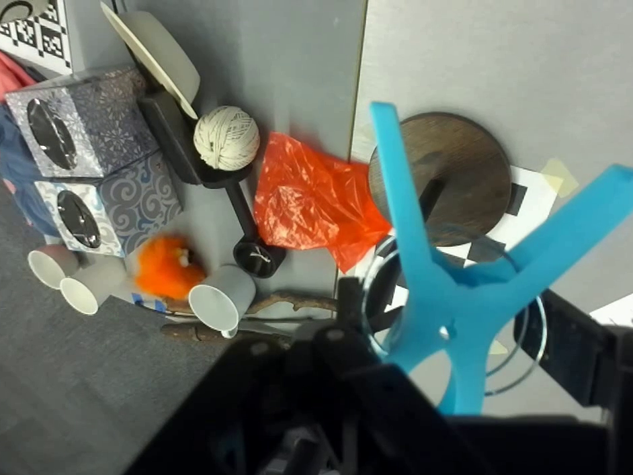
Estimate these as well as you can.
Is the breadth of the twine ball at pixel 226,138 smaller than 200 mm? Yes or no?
yes
